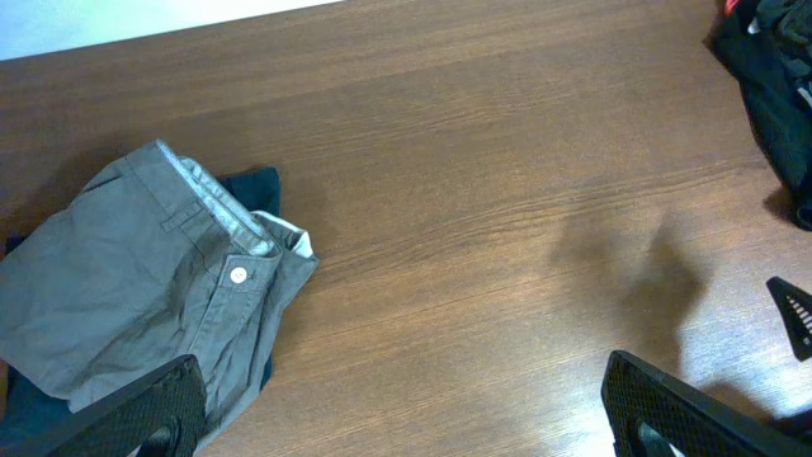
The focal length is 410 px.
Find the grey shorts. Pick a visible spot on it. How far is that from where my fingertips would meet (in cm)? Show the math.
Where the fingertips would meet: at (403, 375), depth: about 9.5 cm
Grey shorts: at (128, 292), depth: about 41.1 cm
Forward = object depth - fingertip depth = 41.1 - 9.5 = 31.6 cm
Right of the fingertips: about -27.9 cm
Down from the fingertips: about 3.0 cm
Total distance = sqrt(forward^2 + right^2 + down^2) = sqrt(31.6^2 + (-27.9)^2 + 3.0^2) = 42.3 cm
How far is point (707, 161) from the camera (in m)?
0.59
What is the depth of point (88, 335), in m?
0.40
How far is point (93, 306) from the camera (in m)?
0.40
